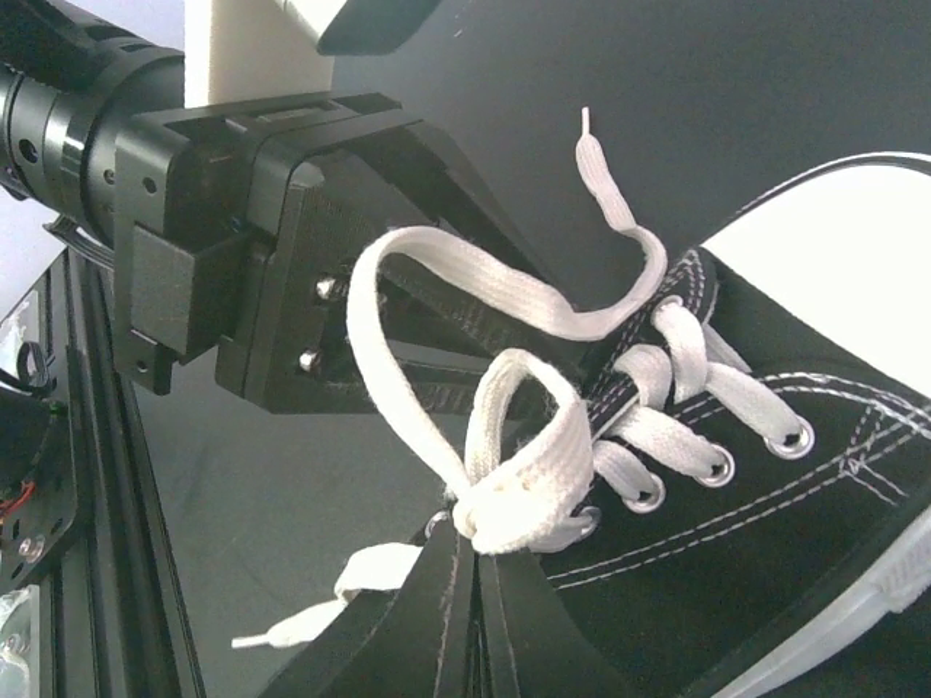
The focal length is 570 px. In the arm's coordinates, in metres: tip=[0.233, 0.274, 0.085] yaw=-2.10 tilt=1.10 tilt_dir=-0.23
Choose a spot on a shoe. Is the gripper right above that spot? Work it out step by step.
Shoe: at (722, 512)
Where the gripper would land: (590, 596)
Offset right in the image ≈ 0.034 m
Offset up in the image ≈ 0.014 m
Image right, in the arm's axes = (cos(yaw), sin(yaw)) = (cos(-2.10), sin(-2.10)) = (-0.505, -0.863)
Image up, in the arm's axes = (-sin(yaw), cos(yaw)) = (0.863, -0.505)
Move = offset right * image right + offset up * image up = 0.034 * (-0.505, -0.863) + 0.014 * (0.863, -0.505) = (-0.005, -0.036) m
Target = tip + move = (0.233, 0.274) + (-0.005, -0.036) = (0.228, 0.238) m
Distance to move = sqrt((-0.005)^2 + (-0.036)^2) = 0.036 m
Lined up (within 0.02 m)? 0.036 >= 0.02, so no
